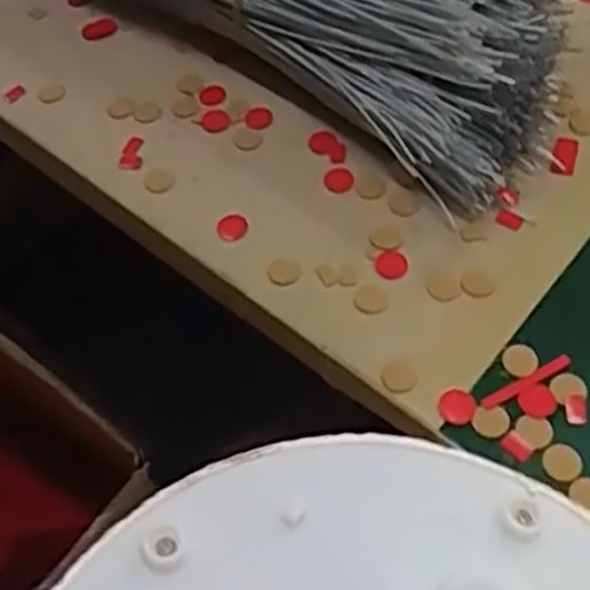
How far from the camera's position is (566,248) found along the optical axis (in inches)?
14.30

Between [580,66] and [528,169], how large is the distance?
6.9cm

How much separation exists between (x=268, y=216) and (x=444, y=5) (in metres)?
0.120

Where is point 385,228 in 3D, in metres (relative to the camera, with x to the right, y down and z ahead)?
(0.040, -0.030, 0.380)

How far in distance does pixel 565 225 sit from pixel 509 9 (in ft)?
0.346

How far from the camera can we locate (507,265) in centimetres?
36.0

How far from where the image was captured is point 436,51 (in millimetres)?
362

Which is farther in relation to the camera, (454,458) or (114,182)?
(114,182)

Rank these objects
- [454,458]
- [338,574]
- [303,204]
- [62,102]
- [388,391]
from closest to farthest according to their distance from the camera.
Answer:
[338,574] < [454,458] < [388,391] < [303,204] < [62,102]

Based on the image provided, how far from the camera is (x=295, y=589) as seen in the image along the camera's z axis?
0.842ft

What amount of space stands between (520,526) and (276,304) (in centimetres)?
13.9

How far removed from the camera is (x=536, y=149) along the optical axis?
38.4 cm

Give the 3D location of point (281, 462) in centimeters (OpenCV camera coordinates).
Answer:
(-0.4, 5.3, 28.0)

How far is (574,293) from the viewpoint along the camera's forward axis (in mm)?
353

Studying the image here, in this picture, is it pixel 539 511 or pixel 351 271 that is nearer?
pixel 539 511

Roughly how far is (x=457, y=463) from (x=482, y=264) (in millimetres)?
106

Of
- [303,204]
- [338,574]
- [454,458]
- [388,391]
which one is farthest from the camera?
[303,204]

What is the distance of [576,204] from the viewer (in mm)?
376

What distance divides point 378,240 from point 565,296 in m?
0.081

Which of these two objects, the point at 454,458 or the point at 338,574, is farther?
the point at 454,458

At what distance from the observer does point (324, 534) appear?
0.876ft

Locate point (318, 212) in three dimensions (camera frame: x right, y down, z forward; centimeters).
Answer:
(1.1, -3.8, 38.9)

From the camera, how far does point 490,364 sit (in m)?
0.339
